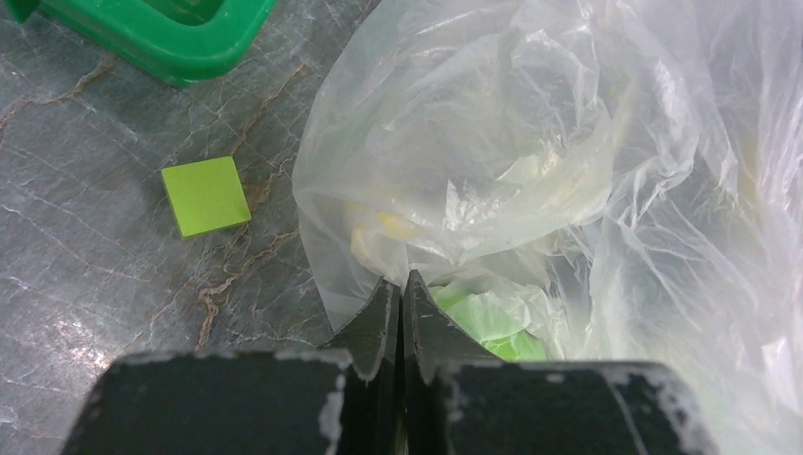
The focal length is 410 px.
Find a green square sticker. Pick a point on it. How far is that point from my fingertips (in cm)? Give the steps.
Where the fingertips would meet: at (402, 280), depth ≈ 14.9 cm
Green square sticker: at (202, 184), depth ≈ 14.6 cm
Forward = object depth - fingertip depth = 14.6 - 14.9 = -0.3 cm
Right of the fingertips ≈ -7.2 cm
Down from the fingertips ≈ -3.4 cm
Distance = √(forward² + right² + down²) = √((-0.3)² + (-7.2)² + (-3.4)²) = 8.0 cm
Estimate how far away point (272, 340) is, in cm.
17.8
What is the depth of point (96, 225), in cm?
14.9
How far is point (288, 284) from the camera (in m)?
0.183
